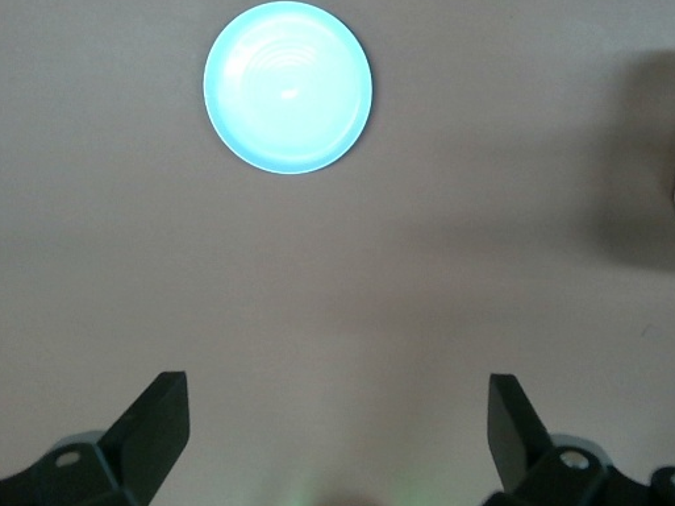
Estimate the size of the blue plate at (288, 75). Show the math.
Physical span ≈ 18.7 cm
Edges: (227, 26), (349, 148)
Apparent span = √((349 - 227)² + (148 - 26)²) = 173 px
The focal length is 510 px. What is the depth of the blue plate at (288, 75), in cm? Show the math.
Depth = focal length × physical span / apparent span = 510 × 18.7 / 173 = 55.1 cm
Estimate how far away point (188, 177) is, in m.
0.605
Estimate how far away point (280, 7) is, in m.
0.550
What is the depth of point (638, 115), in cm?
58.2
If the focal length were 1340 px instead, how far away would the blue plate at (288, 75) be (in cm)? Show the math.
Depth = focal length × physical span / apparent span = 1340 × 18.7 / 173 = 144.8 cm
